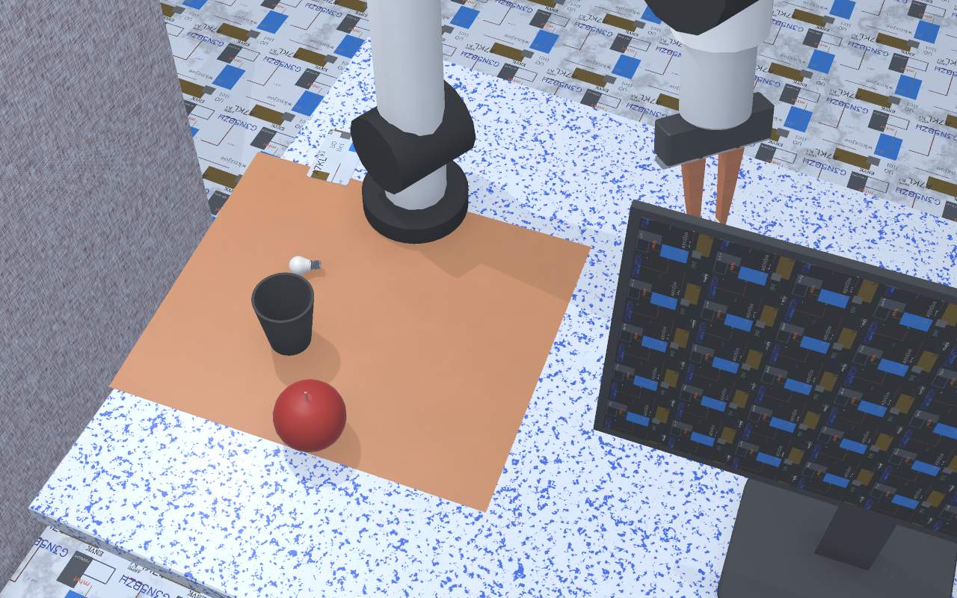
nearer item, the spot at pixel [730, 333] vs the cup at [285, 305] - the spot at pixel [730, 333]
depth diff the bulb at [303, 265] - the spot at pixel [890, 362] - 48 cm
range to the card at [335, 158] - 160 cm
